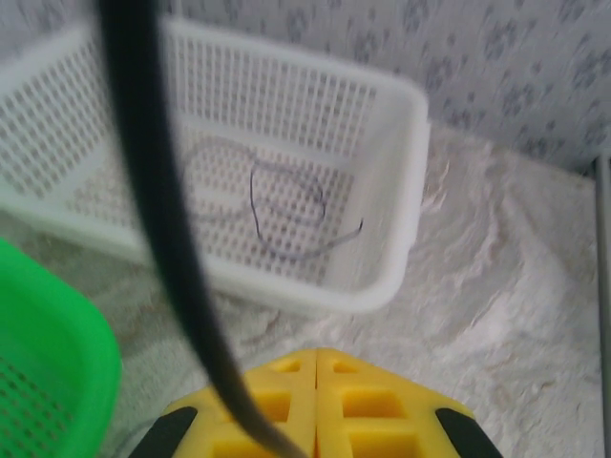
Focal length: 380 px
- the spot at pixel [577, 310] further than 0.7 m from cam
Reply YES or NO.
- NO
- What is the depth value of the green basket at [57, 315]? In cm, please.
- ~20.0 cm
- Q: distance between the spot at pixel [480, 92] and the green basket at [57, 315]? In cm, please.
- ~56.1 cm
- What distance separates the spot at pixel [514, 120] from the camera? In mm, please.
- ~539 mm
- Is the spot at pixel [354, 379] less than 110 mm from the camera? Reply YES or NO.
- YES
